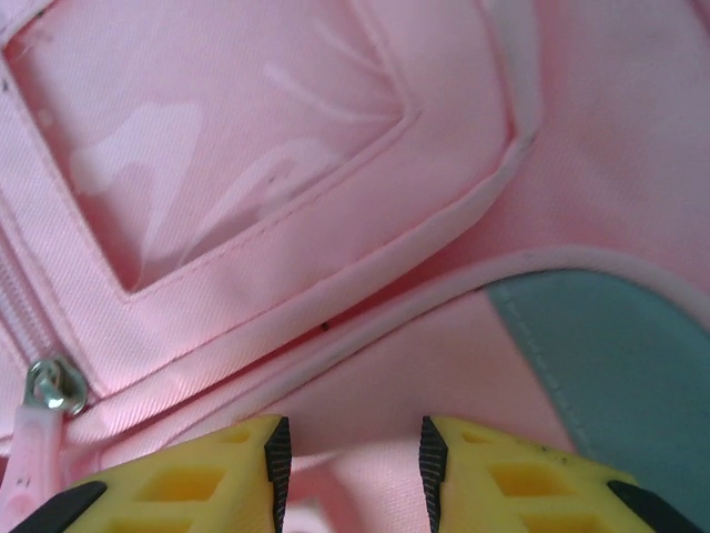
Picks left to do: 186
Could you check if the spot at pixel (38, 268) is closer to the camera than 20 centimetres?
Yes
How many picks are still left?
There are 186 picks left to do.
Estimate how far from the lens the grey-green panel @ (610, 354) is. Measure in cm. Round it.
About 9 centimetres
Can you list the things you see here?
Pink fabric, clear window, zip, grey-green panel, yellow gripper fingers
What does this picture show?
A close-up of a pink fabric item, perhaps a bag, with a clear plastic window, a zip and a grey-green panel, seen between two yellow gripper fingers.
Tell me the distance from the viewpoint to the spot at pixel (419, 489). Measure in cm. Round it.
About 10 centimetres
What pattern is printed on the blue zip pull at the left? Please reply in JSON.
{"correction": "The zip pull at the left is pink, not blue", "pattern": "none visible"}
